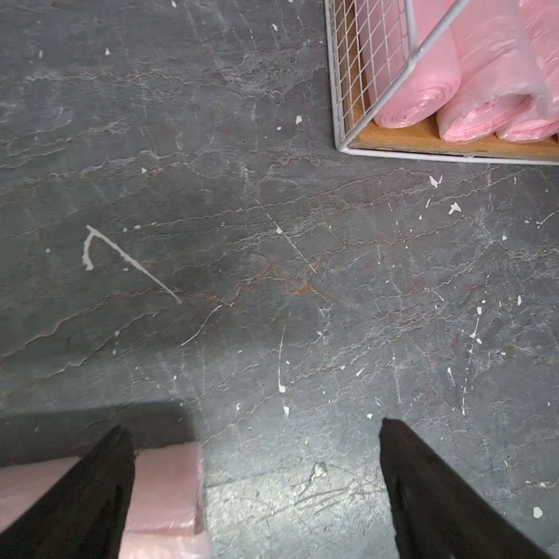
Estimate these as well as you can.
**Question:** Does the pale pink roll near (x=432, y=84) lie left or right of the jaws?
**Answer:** right

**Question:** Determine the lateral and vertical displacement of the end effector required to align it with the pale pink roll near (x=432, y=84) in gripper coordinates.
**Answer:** right: 10.1 cm, up: 9.5 cm

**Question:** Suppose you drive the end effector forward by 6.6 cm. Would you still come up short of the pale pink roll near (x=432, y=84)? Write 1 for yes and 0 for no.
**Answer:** 1

